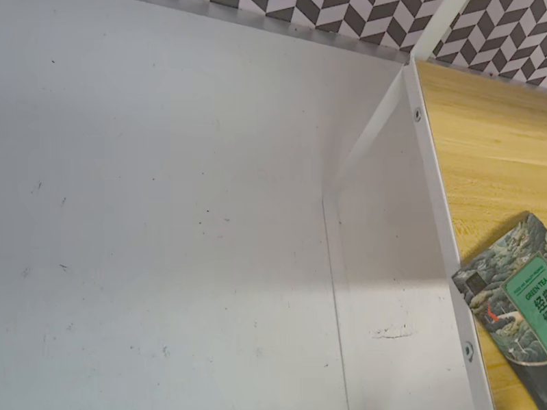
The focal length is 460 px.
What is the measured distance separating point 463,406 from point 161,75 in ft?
1.195

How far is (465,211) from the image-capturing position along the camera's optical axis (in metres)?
0.216

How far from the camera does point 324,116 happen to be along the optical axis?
1.511 feet

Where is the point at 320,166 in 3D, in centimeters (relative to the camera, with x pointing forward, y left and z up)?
(43.3, -4.7, 3.2)

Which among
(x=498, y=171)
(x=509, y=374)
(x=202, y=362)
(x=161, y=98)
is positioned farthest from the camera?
(x=161, y=98)

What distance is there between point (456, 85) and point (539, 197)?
7.9 centimetres

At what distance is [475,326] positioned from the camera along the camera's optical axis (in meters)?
0.192

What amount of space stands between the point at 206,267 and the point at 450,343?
0.701ft

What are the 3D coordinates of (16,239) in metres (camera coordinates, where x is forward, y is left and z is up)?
(0.352, 0.152, -0.021)

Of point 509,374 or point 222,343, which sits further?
point 222,343

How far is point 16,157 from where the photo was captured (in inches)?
14.91

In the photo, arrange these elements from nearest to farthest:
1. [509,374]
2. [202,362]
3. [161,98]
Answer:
1. [509,374]
2. [202,362]
3. [161,98]

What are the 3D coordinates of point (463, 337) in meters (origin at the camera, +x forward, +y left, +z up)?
(0.197, -0.087, -0.058)

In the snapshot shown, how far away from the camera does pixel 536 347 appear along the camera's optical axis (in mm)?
190

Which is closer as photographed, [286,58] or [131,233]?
[131,233]

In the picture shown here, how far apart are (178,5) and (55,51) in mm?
105

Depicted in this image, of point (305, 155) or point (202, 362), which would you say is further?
point (305, 155)

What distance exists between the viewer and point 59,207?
36.8cm

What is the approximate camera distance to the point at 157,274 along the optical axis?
0.359m

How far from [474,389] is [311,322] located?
0.186 meters

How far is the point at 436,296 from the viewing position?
0.403 m

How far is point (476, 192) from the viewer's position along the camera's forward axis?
223 millimetres

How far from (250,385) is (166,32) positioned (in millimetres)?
293
